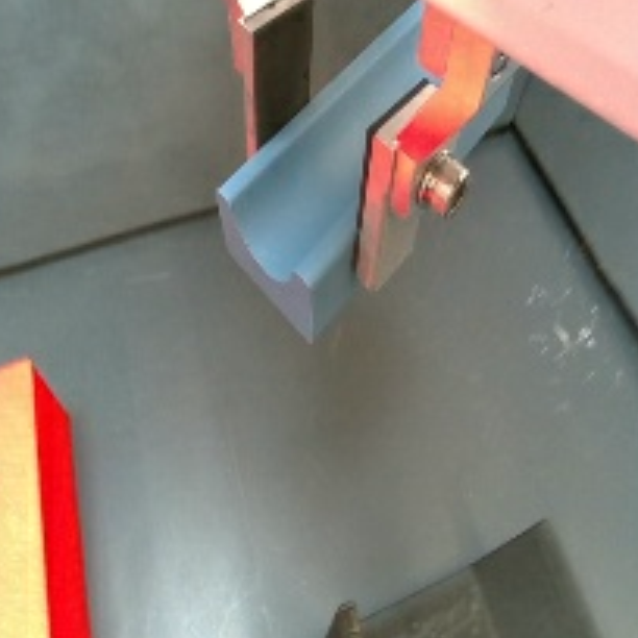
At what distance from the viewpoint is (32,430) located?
8.41 inches

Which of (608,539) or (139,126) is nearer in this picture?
(608,539)

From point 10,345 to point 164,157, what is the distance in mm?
127

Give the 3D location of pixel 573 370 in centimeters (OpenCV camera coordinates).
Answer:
(15.2, 2.3, 30.0)

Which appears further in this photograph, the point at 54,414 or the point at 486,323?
the point at 486,323

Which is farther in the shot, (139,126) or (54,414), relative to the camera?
(139,126)

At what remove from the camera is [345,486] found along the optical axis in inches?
10.38

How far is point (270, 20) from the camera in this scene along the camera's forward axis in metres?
0.12

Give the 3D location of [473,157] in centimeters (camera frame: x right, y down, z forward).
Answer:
(11.5, -9.0, 36.7)

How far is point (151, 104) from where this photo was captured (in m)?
0.30

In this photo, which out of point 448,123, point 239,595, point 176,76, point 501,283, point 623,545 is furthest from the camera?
point 501,283

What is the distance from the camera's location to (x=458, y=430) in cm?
28.0

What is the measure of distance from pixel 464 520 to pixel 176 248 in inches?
8.38

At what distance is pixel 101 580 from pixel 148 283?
13.4 centimetres

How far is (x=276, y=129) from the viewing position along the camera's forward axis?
146 millimetres

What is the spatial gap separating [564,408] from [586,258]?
90 millimetres

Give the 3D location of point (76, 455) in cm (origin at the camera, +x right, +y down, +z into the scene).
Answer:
(-13.2, 5.6, 26.1)

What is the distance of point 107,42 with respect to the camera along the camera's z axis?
0.29 m

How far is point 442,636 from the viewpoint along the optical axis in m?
0.23

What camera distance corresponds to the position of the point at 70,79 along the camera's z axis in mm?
286

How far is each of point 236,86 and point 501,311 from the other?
7.93 inches

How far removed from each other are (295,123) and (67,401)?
204 millimetres

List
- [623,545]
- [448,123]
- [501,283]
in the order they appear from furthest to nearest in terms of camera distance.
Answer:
[501,283] > [623,545] > [448,123]
